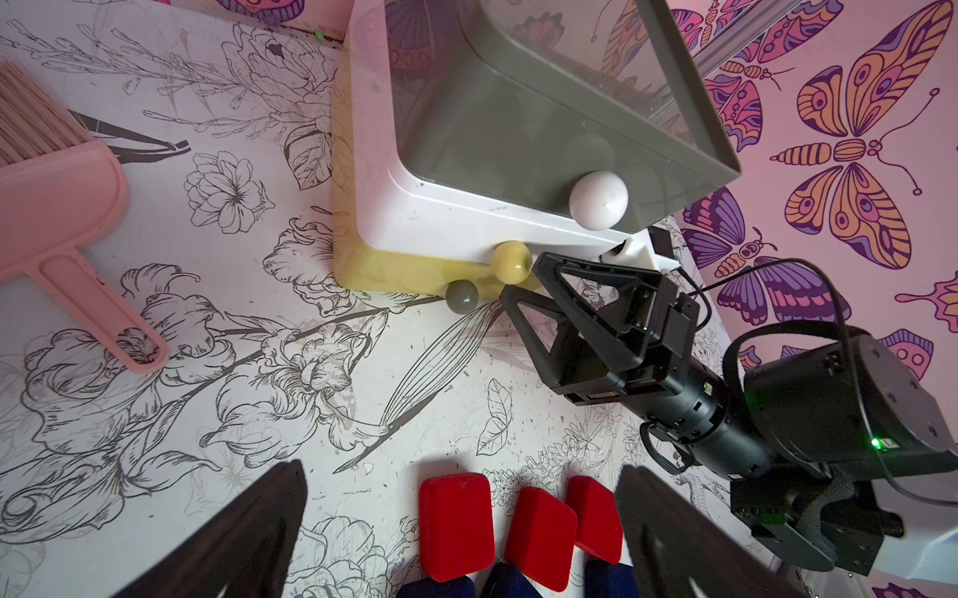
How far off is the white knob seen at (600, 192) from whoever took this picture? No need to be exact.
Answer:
Approximately 17cm.
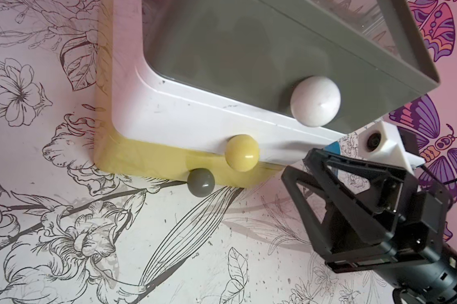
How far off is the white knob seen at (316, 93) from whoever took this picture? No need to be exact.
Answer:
Approximately 17cm.
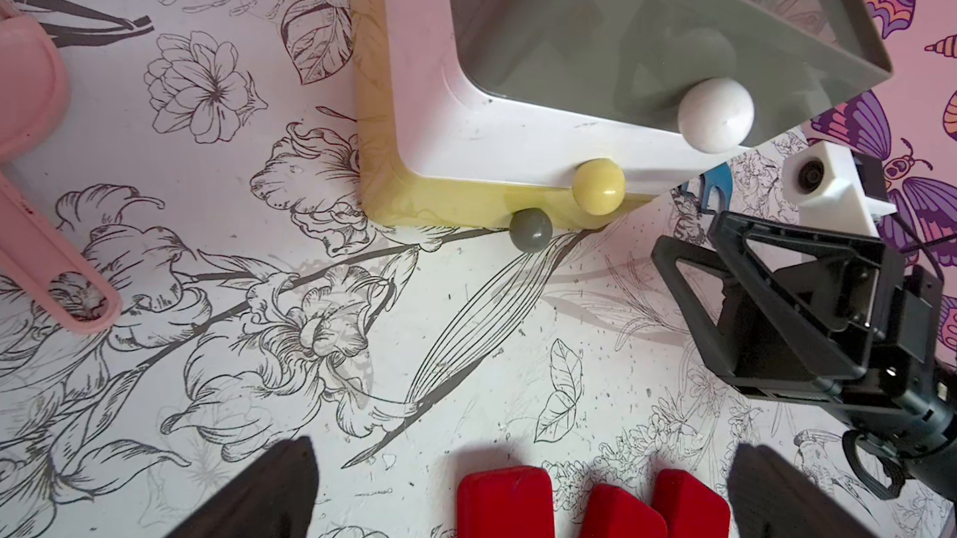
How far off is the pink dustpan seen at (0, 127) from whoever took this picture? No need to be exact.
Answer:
Approximately 20cm.
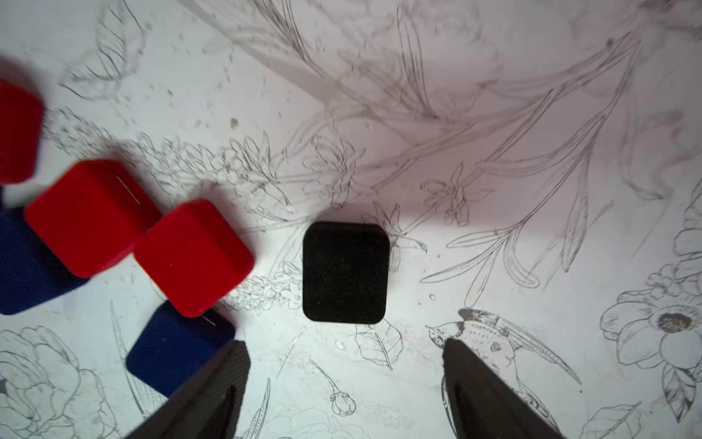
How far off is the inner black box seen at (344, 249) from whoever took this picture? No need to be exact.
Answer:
Approximately 15cm.
